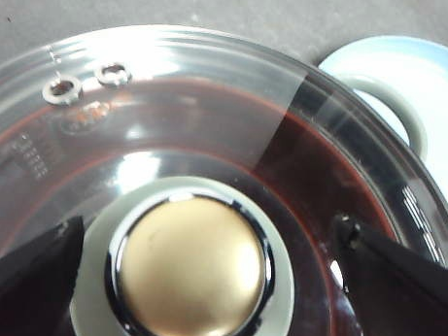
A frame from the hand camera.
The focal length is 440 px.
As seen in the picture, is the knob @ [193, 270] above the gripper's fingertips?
No.
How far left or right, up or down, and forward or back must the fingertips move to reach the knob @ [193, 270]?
4 mm left, then 2 mm down, then 17 mm back.
